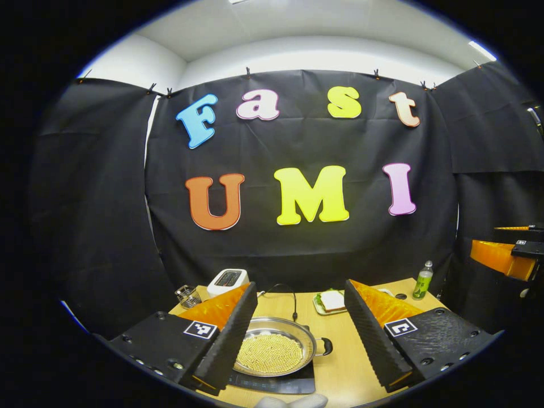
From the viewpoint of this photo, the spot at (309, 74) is 29.6 in away.
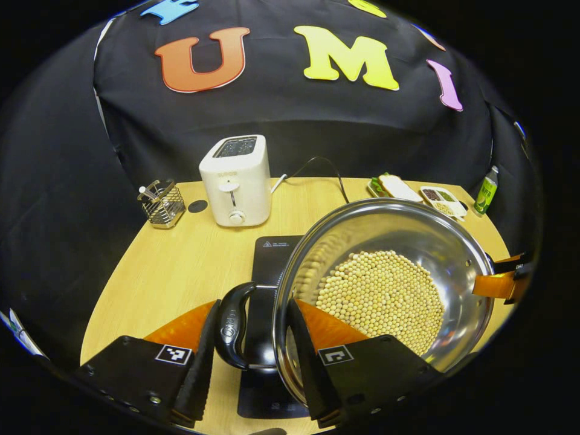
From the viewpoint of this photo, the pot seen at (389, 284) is 7.3 in away.
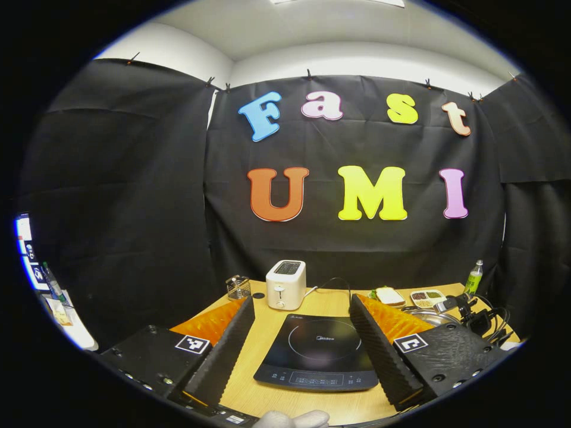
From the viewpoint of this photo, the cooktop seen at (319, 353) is 12.6 in away.
